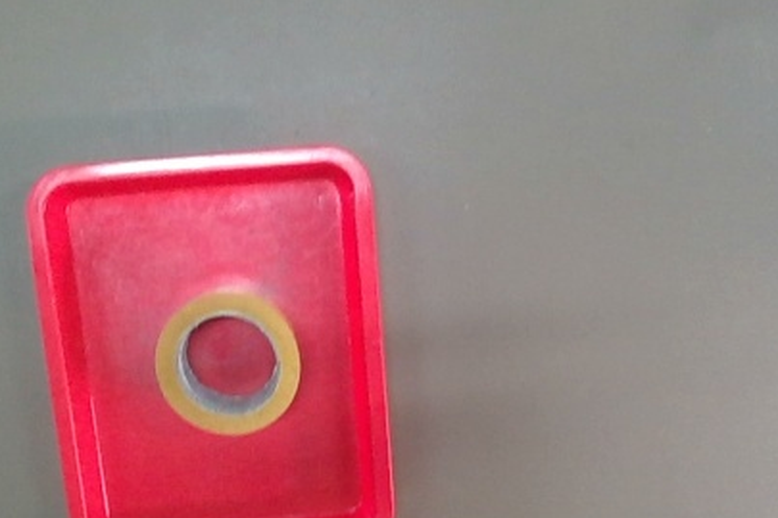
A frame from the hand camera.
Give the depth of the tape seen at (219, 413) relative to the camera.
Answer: The camera is 59.0 cm from the tape seen at (219, 413).
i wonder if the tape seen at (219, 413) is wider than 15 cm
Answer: nope
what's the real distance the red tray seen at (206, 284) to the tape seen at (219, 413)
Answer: approx 10.5 cm
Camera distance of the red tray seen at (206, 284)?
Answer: It's 60.6 cm away.
